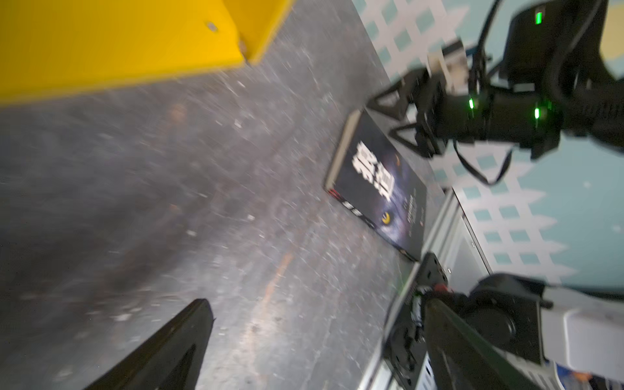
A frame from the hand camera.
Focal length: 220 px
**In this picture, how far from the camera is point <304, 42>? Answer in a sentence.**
The depth is 32.8 cm.

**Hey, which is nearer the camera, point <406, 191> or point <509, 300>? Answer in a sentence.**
Point <509, 300> is nearer the lens.

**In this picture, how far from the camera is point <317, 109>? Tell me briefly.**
Maybe 31.4 cm.

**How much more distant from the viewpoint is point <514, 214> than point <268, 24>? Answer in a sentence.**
It's 26.2 cm deeper.

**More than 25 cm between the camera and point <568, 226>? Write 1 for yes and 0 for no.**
1

